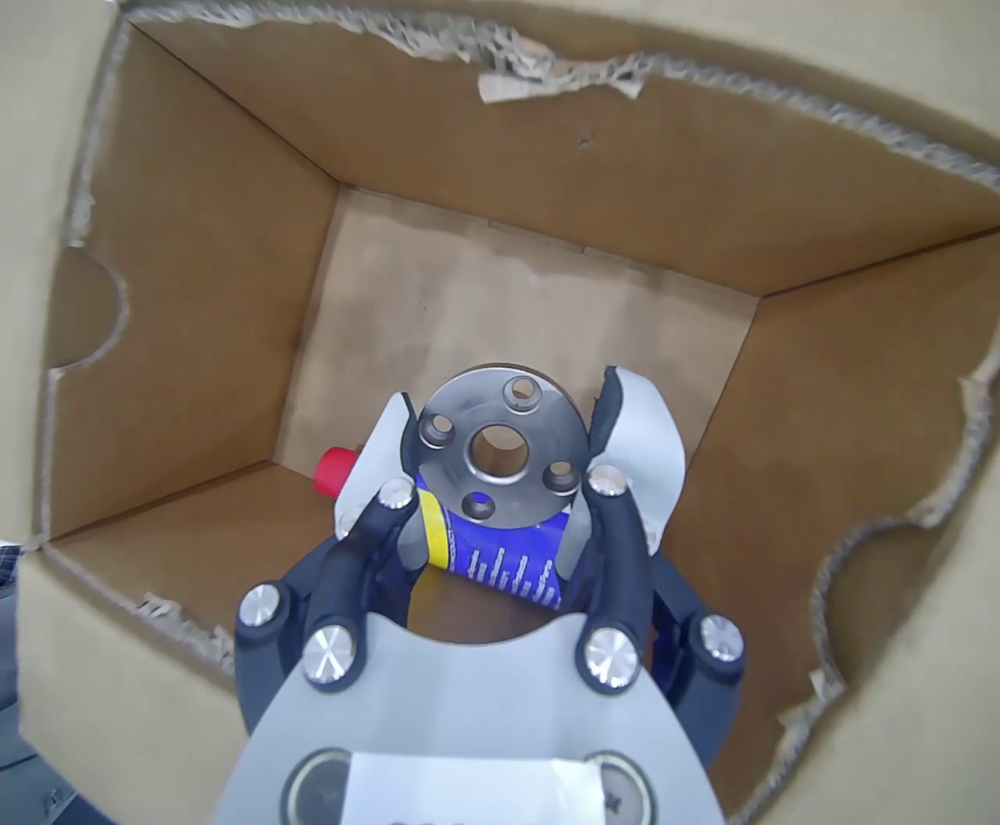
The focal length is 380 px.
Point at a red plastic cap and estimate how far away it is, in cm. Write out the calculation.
Pixel: (333, 473)
Opposite edges: (320, 494), (344, 448)
Apparent size = sqrt((344 - 320)^2 + (494 - 448)^2) = 52 px
Real size: about 3.1 cm
Depth = focal length * real size / apparent size = 380 * 3.1 / 52 = 22.7 cm
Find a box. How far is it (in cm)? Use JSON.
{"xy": [548, 195], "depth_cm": 17.7}
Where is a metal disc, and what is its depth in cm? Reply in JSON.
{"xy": [537, 443], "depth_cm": 11.2}
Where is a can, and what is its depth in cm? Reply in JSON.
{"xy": [501, 566], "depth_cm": 19.6}
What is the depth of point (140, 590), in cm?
14.9
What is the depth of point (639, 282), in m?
0.226
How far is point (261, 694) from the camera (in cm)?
6.1
